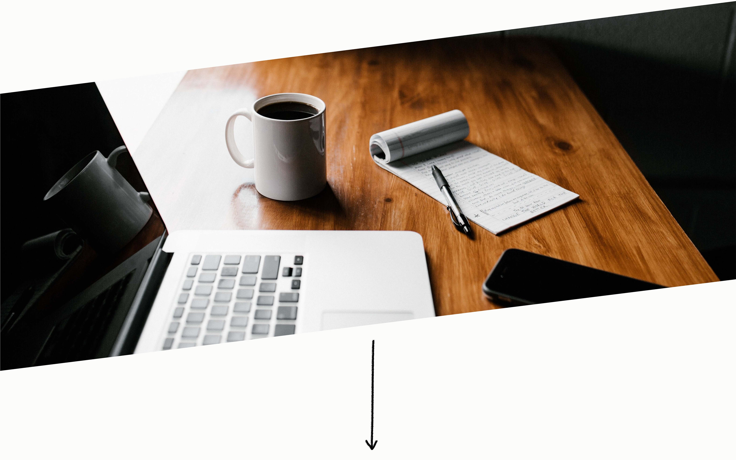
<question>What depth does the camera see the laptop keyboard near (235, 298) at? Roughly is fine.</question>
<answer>Depth: 61 cm.</answer>
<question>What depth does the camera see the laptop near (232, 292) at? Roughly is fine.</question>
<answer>Depth: 61 cm.</answer>
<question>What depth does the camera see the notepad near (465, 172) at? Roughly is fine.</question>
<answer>Depth: 79 cm.</answer>
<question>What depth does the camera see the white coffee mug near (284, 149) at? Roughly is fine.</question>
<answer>Depth: 70 cm.</answer>
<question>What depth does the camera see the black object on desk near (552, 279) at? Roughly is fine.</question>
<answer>Depth: 62 cm.</answer>
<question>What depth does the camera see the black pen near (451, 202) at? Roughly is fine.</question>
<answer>Depth: 73 cm.</answer>
